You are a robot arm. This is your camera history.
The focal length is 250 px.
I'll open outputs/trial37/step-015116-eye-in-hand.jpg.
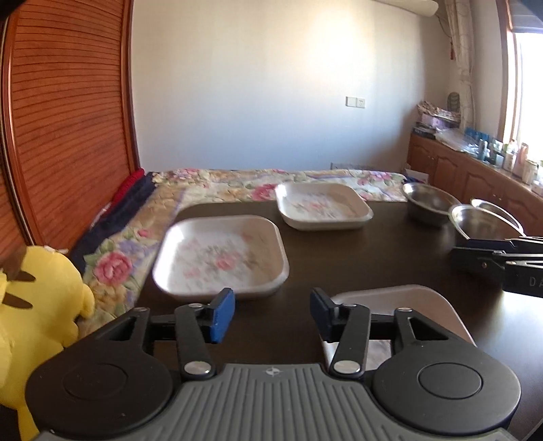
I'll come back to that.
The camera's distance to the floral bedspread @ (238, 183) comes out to 1.26 m.
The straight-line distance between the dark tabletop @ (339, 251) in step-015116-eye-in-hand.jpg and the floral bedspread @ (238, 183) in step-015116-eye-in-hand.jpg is 1.01 m.
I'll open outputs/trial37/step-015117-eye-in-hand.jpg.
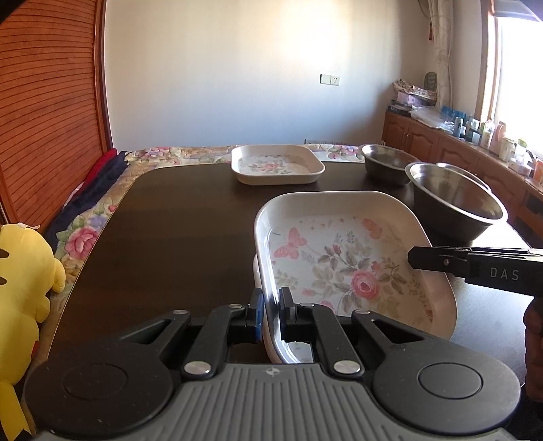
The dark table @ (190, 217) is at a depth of 0.30 m.
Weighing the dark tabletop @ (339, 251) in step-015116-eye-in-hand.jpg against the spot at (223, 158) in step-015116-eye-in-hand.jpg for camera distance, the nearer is the dark tabletop @ (339, 251) in step-015116-eye-in-hand.jpg.
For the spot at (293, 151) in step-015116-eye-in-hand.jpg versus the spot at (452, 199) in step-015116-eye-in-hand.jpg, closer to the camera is the spot at (452, 199) in step-015116-eye-in-hand.jpg.
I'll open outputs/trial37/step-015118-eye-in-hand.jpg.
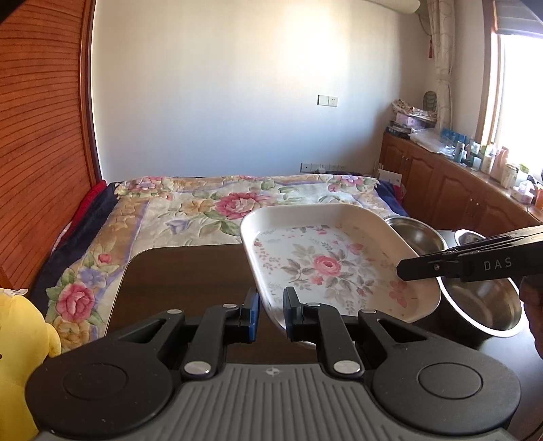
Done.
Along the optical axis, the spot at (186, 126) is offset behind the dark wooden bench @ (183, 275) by 1.44 m.
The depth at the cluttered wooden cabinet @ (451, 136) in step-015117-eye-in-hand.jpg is 1.32 m.
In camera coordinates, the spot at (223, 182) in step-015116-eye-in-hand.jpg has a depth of 1.27 m.
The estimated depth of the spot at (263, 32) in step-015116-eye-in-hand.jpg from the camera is 1.53 m.
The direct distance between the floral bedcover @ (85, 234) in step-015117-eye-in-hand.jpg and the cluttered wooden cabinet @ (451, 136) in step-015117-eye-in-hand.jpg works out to 2.03 m.
